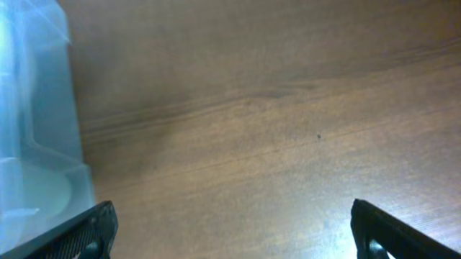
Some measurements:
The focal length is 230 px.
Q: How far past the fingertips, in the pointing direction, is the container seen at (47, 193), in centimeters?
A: 11.7
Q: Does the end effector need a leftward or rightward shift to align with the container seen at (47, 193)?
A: left
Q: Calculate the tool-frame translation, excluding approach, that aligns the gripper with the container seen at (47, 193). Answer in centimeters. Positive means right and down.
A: -18.9, 9.0
